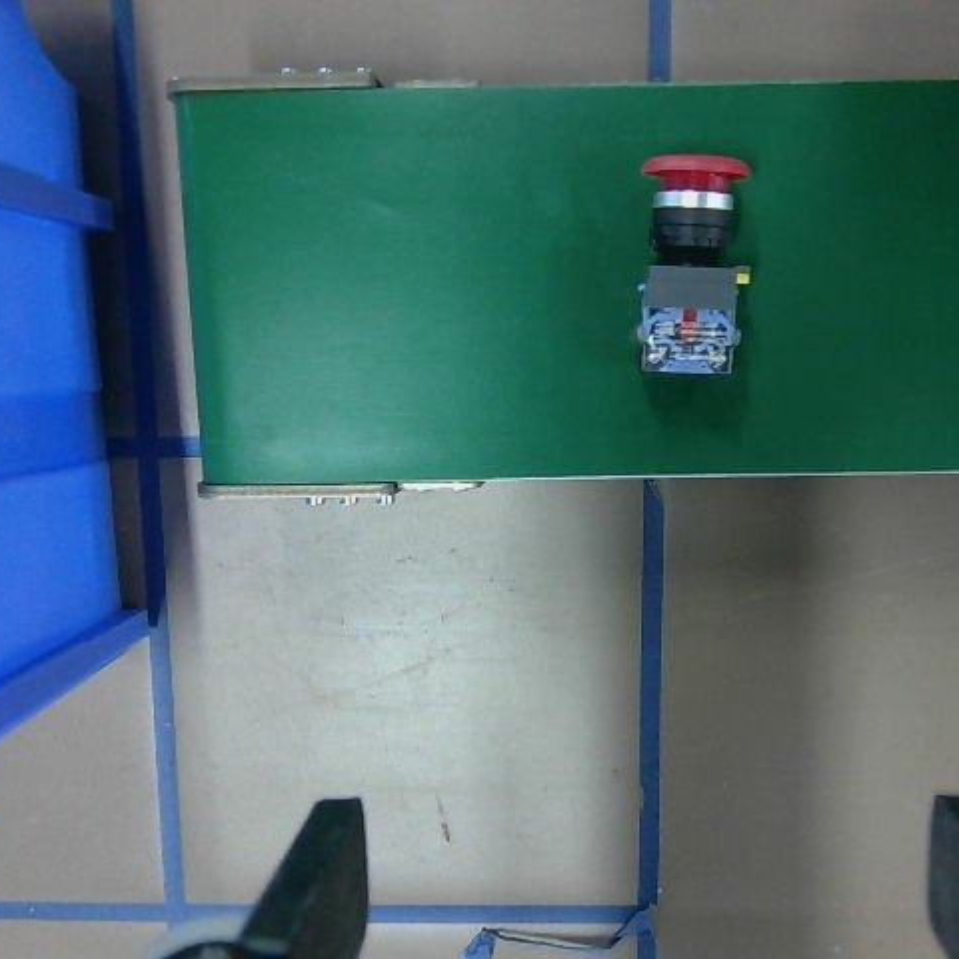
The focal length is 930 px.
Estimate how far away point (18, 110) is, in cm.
36.2
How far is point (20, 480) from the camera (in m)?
0.364
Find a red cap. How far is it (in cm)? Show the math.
Position in the image: (688, 170)
Edges: (642, 169), (749, 175)
Size in pixels = sqrt((749 - 642)^2 + (175 - 169)^2) = 107 px
Real size: about 4.1 cm
Distance from the camera = focal length * real size / size in pixels = 930 * 4.1 / 107 = 35.6 cm
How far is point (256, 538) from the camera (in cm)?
44.4
